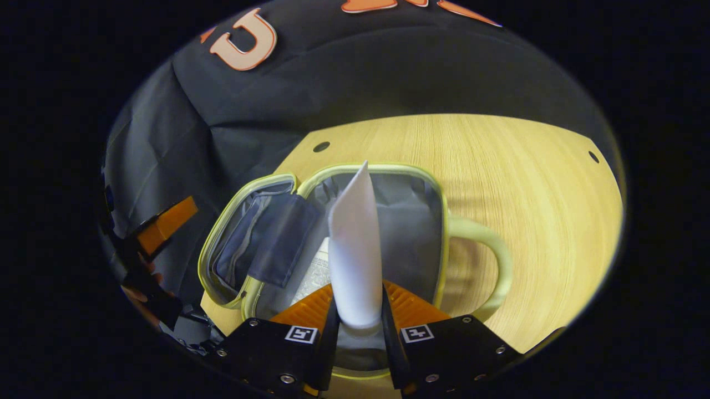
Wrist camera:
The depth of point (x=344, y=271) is 97 mm.
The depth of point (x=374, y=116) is 482 mm.
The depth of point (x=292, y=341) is 60 mm.
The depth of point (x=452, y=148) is 306 mm.
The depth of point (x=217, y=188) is 623 mm.
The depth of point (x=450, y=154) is 299 mm.
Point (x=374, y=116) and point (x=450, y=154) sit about 307 mm from each other.
